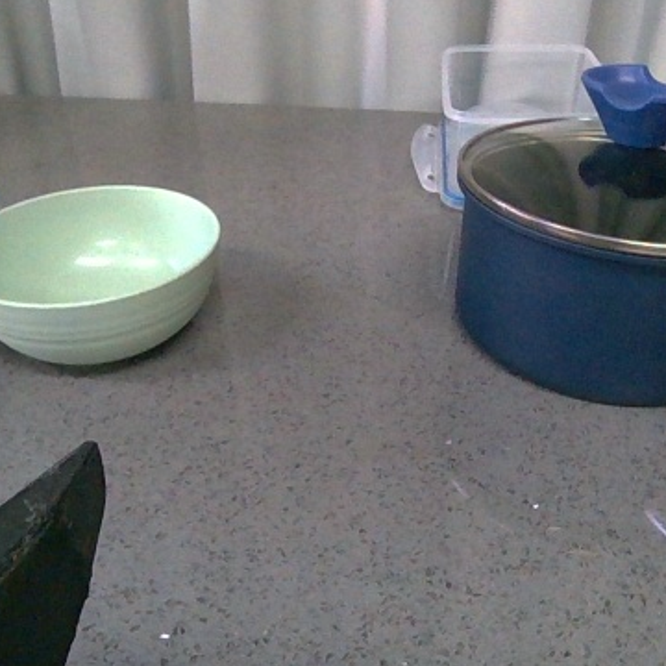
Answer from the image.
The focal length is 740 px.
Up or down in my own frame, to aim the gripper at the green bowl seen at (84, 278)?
Move the gripper down.
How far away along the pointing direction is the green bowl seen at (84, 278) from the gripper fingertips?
30.9 cm more.
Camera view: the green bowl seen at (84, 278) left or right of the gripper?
It's left for the green bowl seen at (84, 278).
